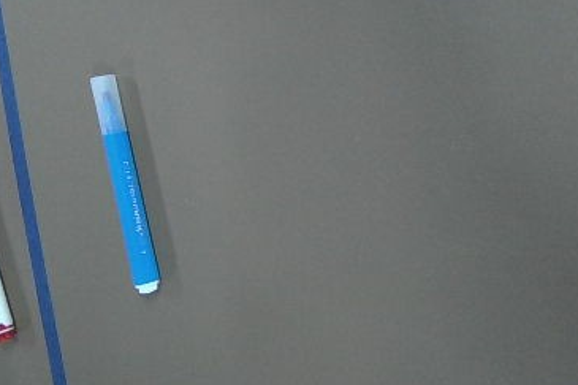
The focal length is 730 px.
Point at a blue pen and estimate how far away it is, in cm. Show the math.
Position in the image: (129, 186)
Edges: (102, 75), (149, 293)
Apparent size = √((149 − 102)² + (293 − 75)²) = 223 px
True size ≈ 13.5 cm
Depth = focal length × true size / apparent size = 730 × 13.5 / 223 = 44.2 cm
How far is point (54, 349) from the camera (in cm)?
47.0
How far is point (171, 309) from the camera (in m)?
0.44
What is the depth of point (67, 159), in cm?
46.3
